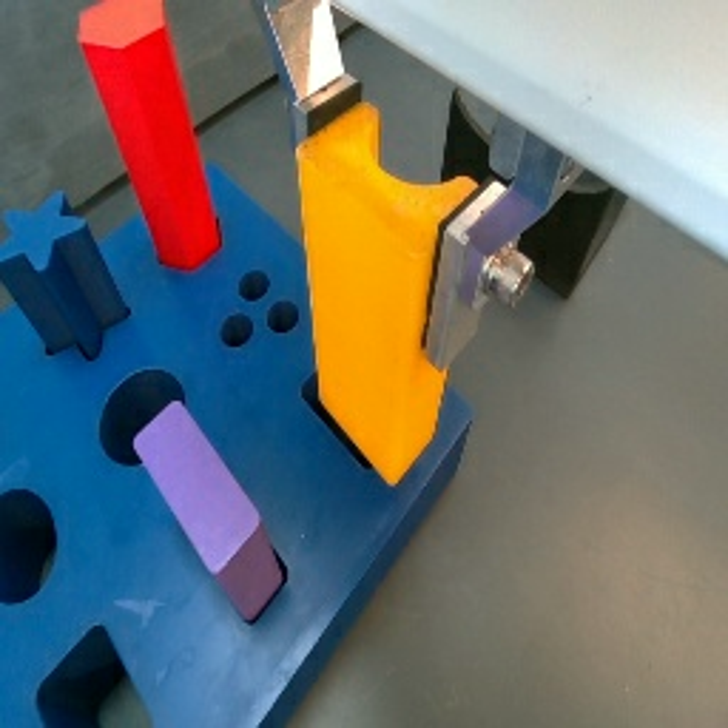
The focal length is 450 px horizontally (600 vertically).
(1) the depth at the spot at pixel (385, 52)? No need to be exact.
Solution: ~49 cm
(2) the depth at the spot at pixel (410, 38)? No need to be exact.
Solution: ~8 cm
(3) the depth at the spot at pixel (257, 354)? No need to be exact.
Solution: ~24 cm
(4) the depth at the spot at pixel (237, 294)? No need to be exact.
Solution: ~26 cm
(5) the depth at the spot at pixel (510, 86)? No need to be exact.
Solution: ~7 cm
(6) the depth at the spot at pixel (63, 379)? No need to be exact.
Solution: ~24 cm
